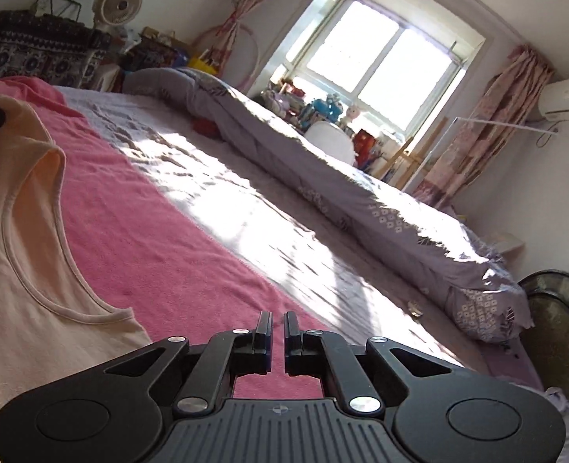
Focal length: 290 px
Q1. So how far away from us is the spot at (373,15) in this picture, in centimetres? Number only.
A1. 243.7

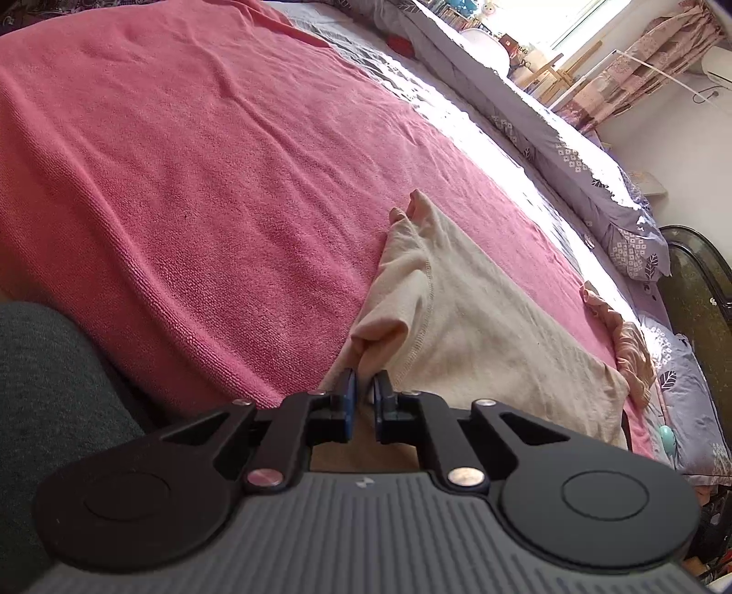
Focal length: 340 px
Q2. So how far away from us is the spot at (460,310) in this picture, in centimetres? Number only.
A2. 24.6

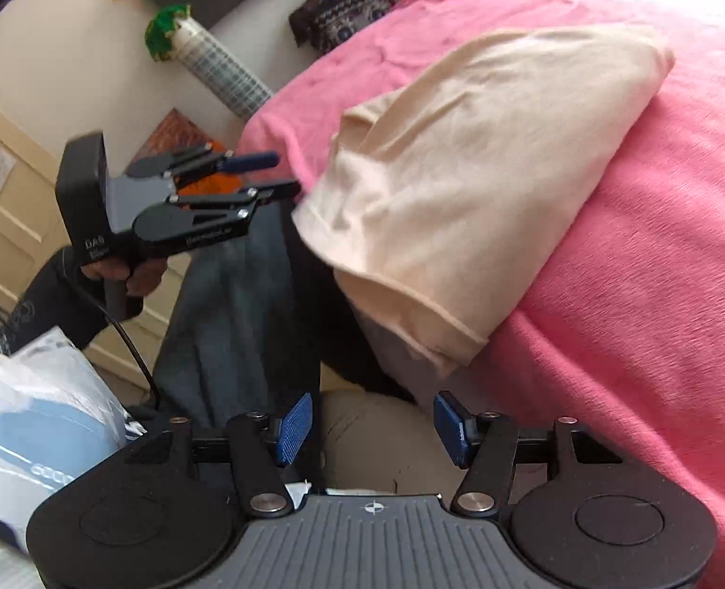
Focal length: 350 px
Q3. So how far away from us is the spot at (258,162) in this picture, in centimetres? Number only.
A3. 31.5

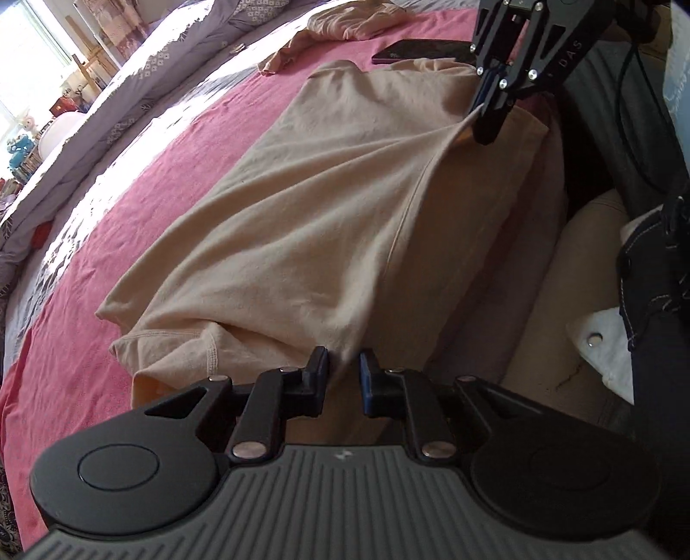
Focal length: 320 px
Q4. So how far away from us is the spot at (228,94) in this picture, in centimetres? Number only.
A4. 56.4

